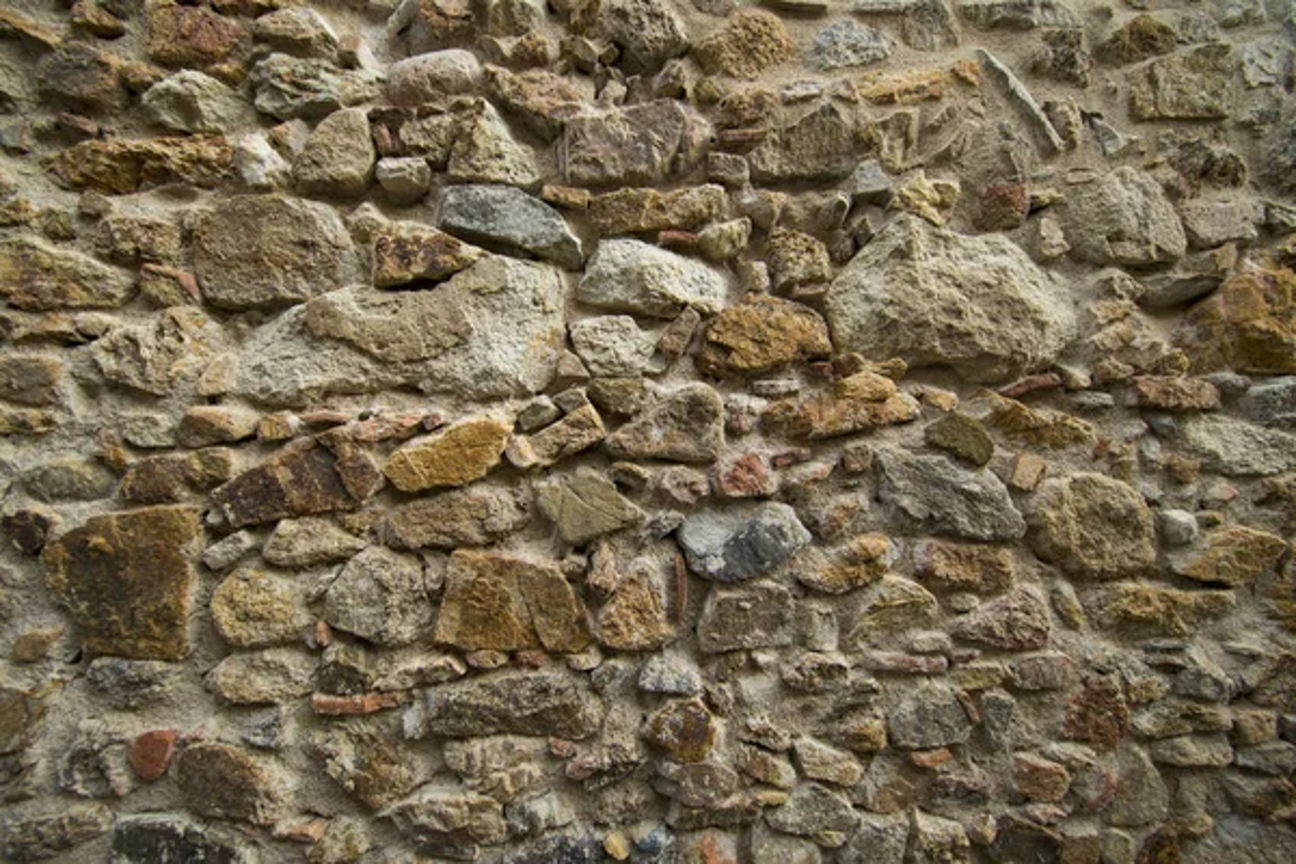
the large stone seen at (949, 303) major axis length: 0.47 meters
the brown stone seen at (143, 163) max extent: 0.33 meters
